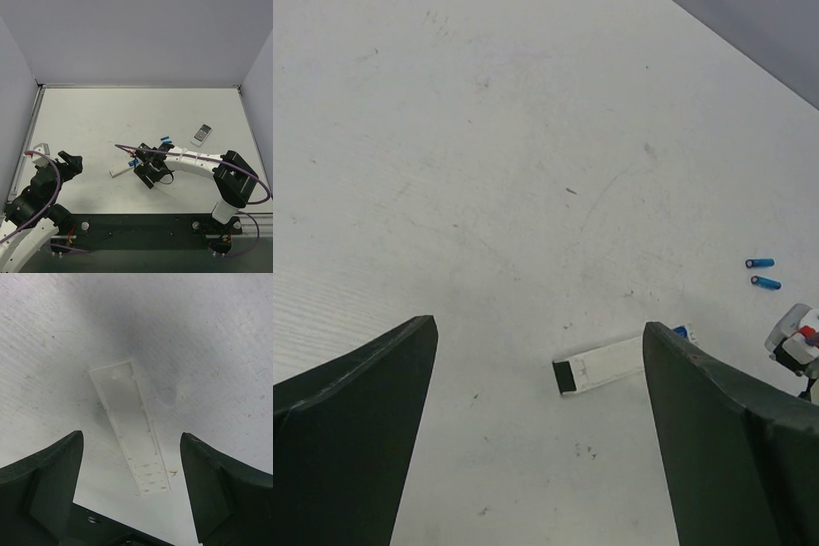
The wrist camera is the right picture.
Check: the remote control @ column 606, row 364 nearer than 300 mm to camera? Nope.
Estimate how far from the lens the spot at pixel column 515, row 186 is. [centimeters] I'd say 39.7 cm.
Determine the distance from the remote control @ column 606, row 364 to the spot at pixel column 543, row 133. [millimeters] The distance is about 223 mm.
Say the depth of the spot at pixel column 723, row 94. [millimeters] Roughly 597 mm.
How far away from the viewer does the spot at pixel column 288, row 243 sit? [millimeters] The camera is 298 mm from the spot at pixel column 288, row 243.
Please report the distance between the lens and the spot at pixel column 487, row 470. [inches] That's 12.6 in.
